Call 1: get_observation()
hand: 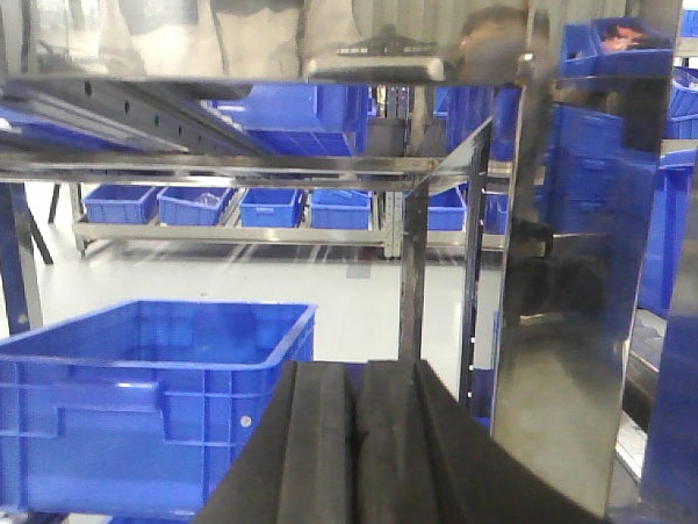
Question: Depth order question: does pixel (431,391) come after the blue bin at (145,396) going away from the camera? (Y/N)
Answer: N

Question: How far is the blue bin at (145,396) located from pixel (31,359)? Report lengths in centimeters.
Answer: 11.9

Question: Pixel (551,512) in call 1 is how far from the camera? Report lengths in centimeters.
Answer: 6.9

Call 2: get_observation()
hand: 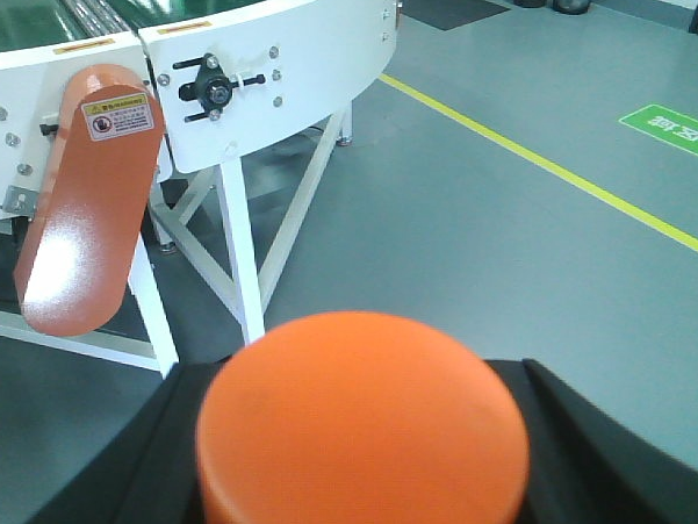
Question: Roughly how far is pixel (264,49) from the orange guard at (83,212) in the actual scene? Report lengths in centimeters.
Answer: 34.7

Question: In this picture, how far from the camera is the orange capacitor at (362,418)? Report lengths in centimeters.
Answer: 5.8

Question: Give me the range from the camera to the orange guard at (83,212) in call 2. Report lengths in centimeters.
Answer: 76.1

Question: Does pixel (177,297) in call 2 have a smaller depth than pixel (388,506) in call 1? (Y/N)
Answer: N

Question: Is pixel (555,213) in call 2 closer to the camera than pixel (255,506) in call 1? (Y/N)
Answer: N

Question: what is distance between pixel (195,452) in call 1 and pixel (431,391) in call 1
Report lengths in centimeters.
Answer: 53.5

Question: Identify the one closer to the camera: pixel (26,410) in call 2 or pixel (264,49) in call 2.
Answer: pixel (264,49) in call 2

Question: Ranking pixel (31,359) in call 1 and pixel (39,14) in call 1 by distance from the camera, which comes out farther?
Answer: pixel (31,359) in call 1

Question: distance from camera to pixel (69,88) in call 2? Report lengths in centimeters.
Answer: 73.8

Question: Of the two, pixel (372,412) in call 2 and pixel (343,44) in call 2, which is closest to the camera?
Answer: pixel (372,412) in call 2

